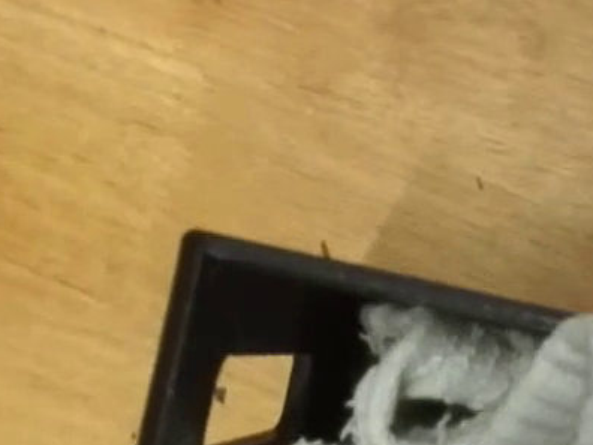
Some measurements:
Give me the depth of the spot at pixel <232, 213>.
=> About 328 millimetres
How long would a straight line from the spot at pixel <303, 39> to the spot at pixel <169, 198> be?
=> About 59 millimetres
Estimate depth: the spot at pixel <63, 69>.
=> About 345 millimetres
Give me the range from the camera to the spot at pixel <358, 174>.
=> About 321 millimetres
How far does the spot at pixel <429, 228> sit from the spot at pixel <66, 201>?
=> About 105 millimetres
